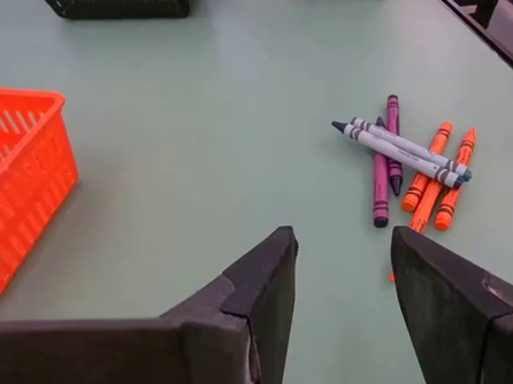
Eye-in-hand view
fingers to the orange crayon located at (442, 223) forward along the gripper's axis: 0.090 m
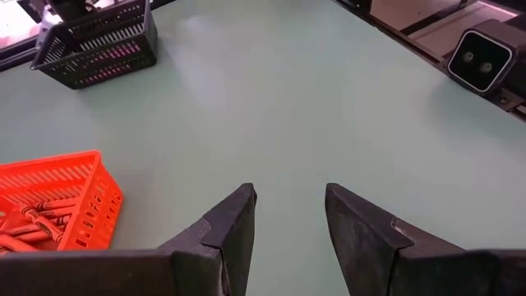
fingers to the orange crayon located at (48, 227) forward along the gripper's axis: 0.095 m
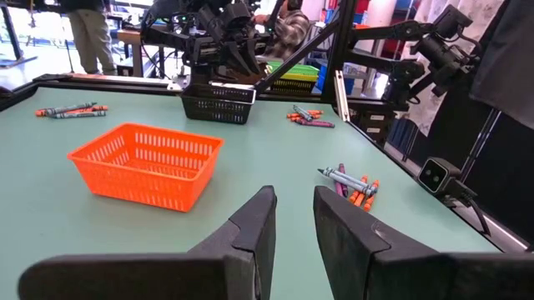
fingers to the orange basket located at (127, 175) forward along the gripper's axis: 0.171 m
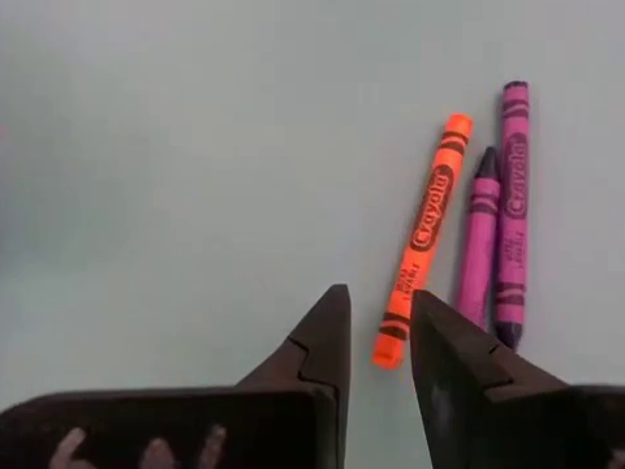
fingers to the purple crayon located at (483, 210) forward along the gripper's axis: 0.024 m
